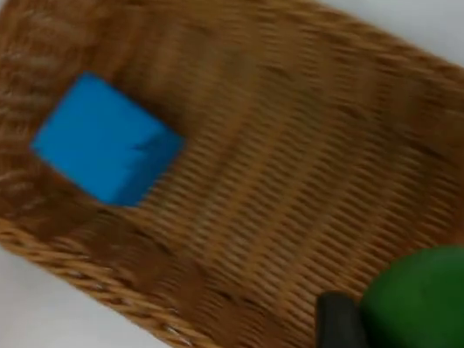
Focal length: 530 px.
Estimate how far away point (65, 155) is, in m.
0.272
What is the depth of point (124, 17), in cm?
33.5
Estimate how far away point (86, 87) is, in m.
0.276
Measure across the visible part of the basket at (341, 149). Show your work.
Actual size ≈ 18.5 cm
Edge pixels: (166, 341), (318, 4)
Size in pixels = √((318 - 166)² + (341 - 4)²) = 370 px
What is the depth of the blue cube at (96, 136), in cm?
29.1
